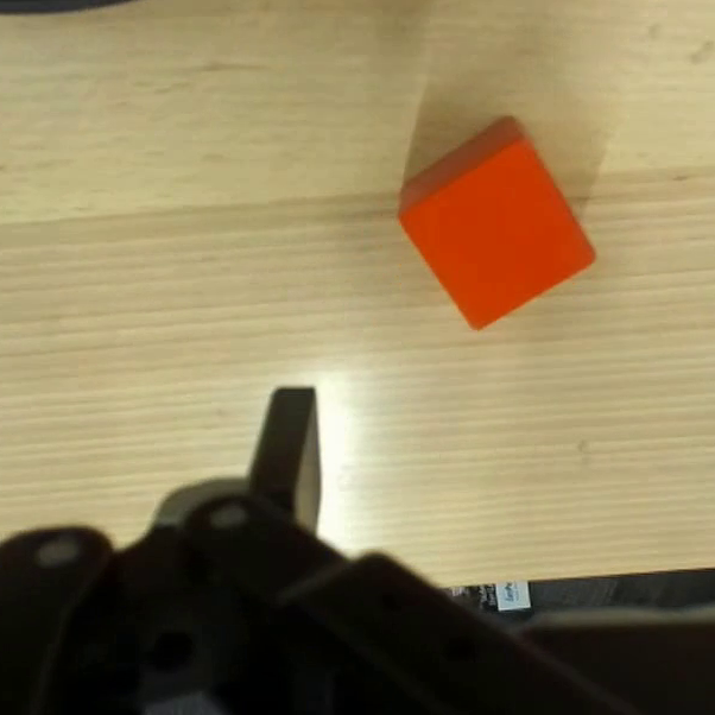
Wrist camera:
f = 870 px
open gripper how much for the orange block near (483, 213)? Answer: Somewhere near 1.5 inches.
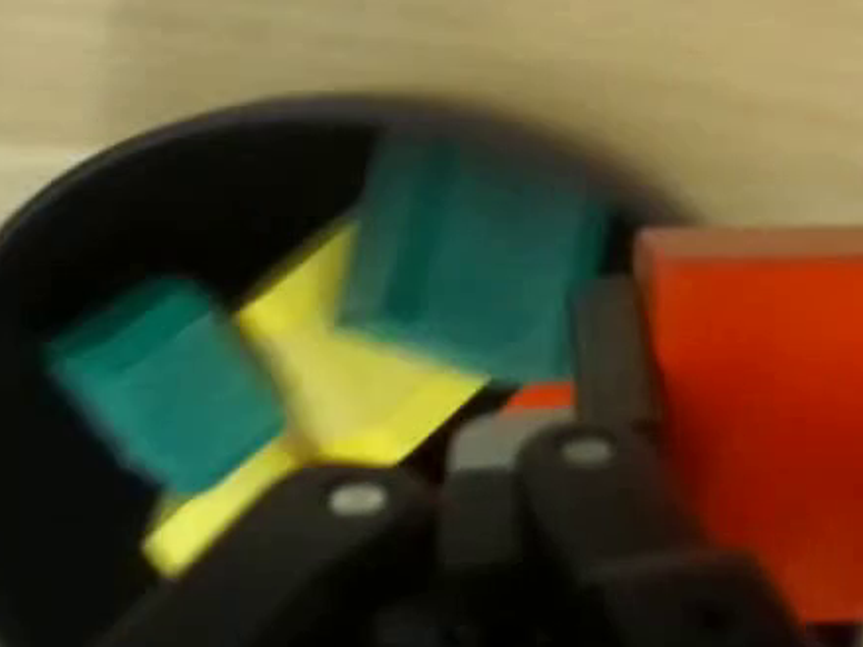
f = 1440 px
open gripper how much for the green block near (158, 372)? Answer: Somewhere near 1.2 inches.
